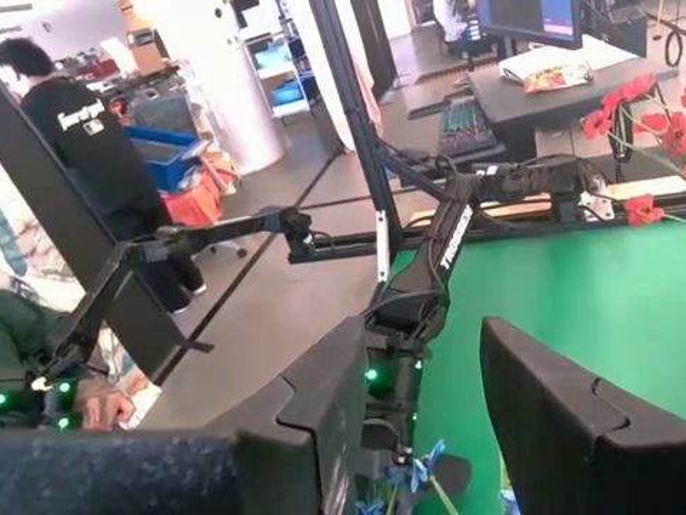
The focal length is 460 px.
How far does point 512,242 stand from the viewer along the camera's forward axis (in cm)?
90.6

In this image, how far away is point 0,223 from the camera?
1688 millimetres

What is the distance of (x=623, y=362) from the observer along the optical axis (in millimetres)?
587

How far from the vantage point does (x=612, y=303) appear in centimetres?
67.9

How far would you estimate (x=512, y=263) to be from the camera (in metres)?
0.84

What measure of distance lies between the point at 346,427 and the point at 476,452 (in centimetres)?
54.6

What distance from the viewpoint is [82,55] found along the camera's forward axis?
149.52 inches

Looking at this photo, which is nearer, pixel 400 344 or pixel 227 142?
pixel 400 344

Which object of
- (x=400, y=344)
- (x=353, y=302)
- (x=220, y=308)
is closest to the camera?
(x=400, y=344)

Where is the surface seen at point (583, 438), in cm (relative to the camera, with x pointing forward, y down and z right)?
(5.8, 2.4, 3.2)

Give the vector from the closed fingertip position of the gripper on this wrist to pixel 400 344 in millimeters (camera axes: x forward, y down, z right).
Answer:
(391, 75, 44)

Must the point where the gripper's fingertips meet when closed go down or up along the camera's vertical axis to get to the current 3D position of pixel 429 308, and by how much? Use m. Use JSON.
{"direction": "down", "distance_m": 0.039}

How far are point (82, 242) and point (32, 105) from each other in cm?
55.3

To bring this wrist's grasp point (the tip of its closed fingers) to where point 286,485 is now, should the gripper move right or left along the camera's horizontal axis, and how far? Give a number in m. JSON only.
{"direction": "left", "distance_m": 0.025}

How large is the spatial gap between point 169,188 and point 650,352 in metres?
2.63

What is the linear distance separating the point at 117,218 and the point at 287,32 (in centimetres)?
316.0

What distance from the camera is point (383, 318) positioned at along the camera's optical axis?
538 mm

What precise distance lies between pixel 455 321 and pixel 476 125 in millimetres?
698

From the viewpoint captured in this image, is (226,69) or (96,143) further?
(226,69)

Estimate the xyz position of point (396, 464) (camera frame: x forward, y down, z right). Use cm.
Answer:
(46.8, 21.2, 5.6)

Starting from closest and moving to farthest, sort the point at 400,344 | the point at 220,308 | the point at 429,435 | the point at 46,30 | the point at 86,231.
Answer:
the point at 400,344 < the point at 429,435 < the point at 86,231 < the point at 220,308 < the point at 46,30

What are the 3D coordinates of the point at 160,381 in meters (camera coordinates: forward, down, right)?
(2.358, 0.614, -0.897)

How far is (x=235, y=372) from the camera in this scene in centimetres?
222.5

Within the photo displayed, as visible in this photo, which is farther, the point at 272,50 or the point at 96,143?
the point at 272,50

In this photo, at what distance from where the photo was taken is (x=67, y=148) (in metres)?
1.98

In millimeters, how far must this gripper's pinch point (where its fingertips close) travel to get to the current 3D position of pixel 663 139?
463

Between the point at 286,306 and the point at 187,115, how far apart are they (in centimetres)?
176.5
